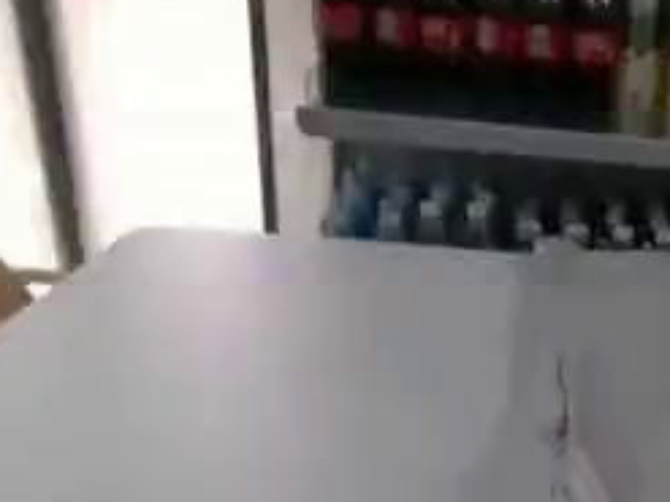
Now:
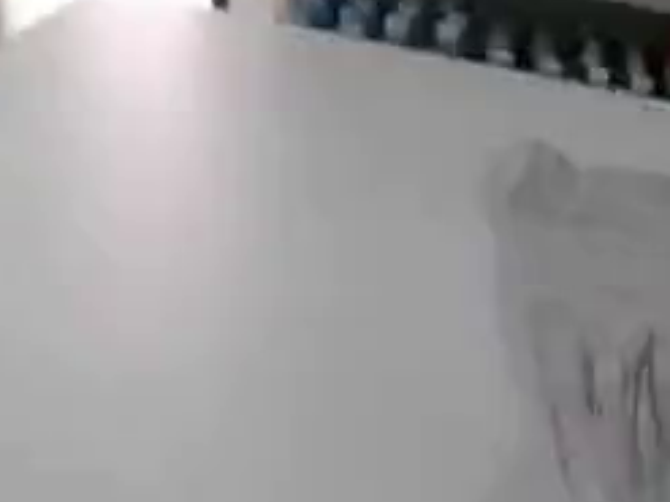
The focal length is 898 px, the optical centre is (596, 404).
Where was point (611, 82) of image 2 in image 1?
[636, 238]
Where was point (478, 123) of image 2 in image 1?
[477, 308]
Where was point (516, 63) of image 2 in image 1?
[545, 231]
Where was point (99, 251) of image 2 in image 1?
[111, 474]
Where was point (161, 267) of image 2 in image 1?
[166, 483]
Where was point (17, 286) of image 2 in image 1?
out of view
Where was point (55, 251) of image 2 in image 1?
[72, 478]
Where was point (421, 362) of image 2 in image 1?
out of view
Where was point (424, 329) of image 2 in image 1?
out of view
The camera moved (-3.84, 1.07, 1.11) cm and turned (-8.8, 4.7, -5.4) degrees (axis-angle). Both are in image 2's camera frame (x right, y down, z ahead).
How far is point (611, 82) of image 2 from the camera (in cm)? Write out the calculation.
Same point in image 1: (636, 238)
Lens distortion: small
Without the rotation = (636, 238) rotated by (8.8, -4.7, 5.4) degrees = (585, 92)
Disparity in x = 585 − 611 = -26 px
Pixels from centre = 585 − 596 = -11 px
Depth = (focal length × move right − pixels from centre × move ahead) / disparity = (898 × (-3.84) − (-11) × 1.11) / (-26) = (-3448.32 − (-12.21)) / (-26) = -3436.11 / (-26) = 132.2 cm
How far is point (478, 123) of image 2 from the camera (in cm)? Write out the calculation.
Same point in image 1: (477, 308)
Lens distortion: small
Without the rotation = (477, 308) rotated by (8.8, -4.7, 5.4) degrees = (413, 148)
Disparity in x = 413 − 478 = -65 px
Pixels from centre = 413 − 596 = -183 px
Depth = (focal length × move right − pixels from centre × move ahead) / disparity = (898 × (-3.84) − (-183) × 1.11) / (-65) = (-3448.32 − (-203.13)) / (-65) = -3245.19 / (-65) = 49.9 cm
